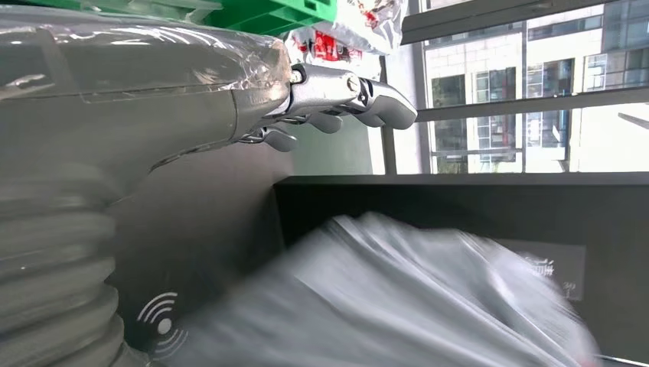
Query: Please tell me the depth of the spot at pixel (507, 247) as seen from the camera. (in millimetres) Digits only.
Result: 261
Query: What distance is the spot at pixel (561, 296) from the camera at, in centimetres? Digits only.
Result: 25.1
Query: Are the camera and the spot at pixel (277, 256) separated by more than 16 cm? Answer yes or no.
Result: yes
